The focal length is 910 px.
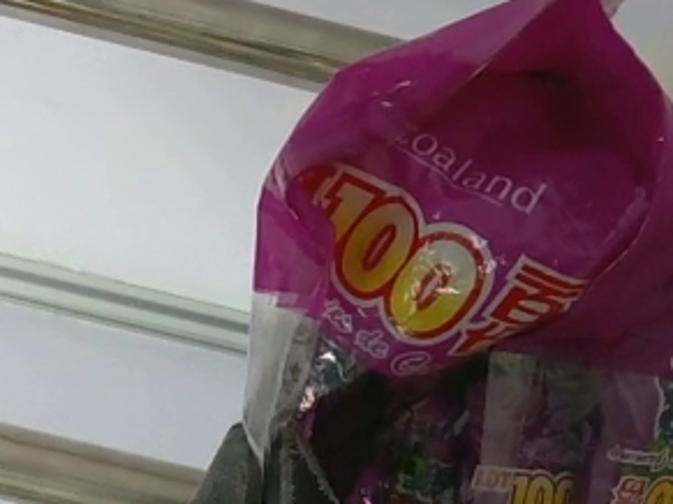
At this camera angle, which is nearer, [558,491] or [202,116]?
[558,491]

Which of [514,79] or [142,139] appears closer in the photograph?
[514,79]

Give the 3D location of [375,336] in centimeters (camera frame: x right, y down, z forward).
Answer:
(0.6, 1.3, 14.0)

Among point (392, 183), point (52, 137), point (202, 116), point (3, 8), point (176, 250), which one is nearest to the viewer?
point (392, 183)

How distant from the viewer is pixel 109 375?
28.16 inches

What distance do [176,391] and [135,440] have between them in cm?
5.1

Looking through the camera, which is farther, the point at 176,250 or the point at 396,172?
the point at 176,250

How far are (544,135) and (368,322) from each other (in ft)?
0.133

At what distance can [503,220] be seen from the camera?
140mm

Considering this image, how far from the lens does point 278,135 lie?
0.502 meters

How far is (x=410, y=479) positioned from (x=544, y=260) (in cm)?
4.3

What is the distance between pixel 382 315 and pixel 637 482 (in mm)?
55

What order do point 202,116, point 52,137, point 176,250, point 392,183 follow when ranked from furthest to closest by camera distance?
point 176,250
point 52,137
point 202,116
point 392,183

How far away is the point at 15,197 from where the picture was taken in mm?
624

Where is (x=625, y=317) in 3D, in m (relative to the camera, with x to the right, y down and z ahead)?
(0.049, 0.011, 0.156)

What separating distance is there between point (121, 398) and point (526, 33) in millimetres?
621

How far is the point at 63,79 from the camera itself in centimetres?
49.1

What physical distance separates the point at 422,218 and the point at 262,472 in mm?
47

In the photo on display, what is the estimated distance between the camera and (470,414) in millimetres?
151

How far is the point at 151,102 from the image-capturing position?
0.497 m

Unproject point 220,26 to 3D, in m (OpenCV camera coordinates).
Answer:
(-0.038, -0.073, 0.296)

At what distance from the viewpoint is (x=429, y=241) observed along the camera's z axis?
14.0 centimetres

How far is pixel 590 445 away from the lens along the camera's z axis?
156mm
